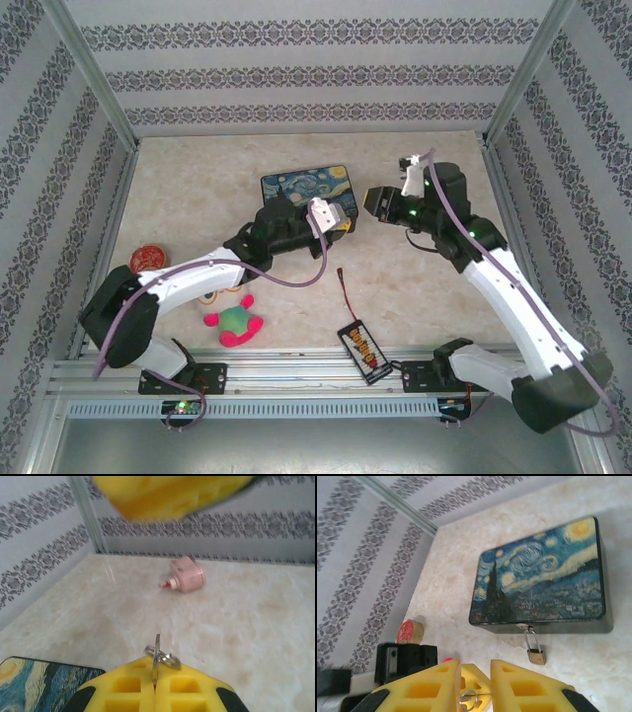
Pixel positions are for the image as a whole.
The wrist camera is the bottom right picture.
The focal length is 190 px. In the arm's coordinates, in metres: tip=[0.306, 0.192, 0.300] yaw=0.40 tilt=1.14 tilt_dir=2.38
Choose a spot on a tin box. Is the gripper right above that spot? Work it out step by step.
Tin box: pixel (543, 573)
Going straight down, the gripper lands at: (603, 694)
Error right in the image ≈ -0.020 m
Error up in the image ≈ 0.182 m
Image right, in the arm's axes = (cos(yaw), sin(yaw)) = (cos(0.40), sin(0.40)) = (0.921, 0.389)
Image up, in the arm's axes = (-sin(yaw), cos(yaw)) = (-0.389, 0.921)
Move = error right × image right + error up × image up = -0.020 × (0.921, 0.389) + 0.182 × (-0.389, 0.921) = (-0.089, 0.160) m
Target = tip + move = (0.306, 0.192) + (-0.089, 0.160) = (0.217, 0.352) m
Distance to move = √((-0.089)² + 0.160²) = 0.183 m
Lined up (within 0.02 m)? 0.183 ≥ 0.02, so no
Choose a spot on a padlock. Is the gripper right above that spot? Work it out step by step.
Padlock: pixel (535, 652)
Going straight down, the gripper lands at: (603, 694)
Error right in the image ≈ -0.083 m
Error up in the image ≈ 0.072 m
Image right, in the arm's axes = (cos(yaw), sin(yaw)) = (cos(0.40), sin(0.40)) = (0.921, 0.389)
Image up, in the arm's axes = (-sin(yaw), cos(yaw)) = (-0.389, 0.921)
Move = error right × image right + error up × image up = -0.083 × (0.921, 0.389) + 0.072 × (-0.389, 0.921) = (-0.104, 0.034) m
Target = tip + move = (0.306, 0.192) + (-0.104, 0.034) = (0.202, 0.226) m
Distance to move = √((-0.104)² + 0.034²) = 0.109 m
Lined up (within 0.02 m)? 0.109 ≥ 0.02, so no
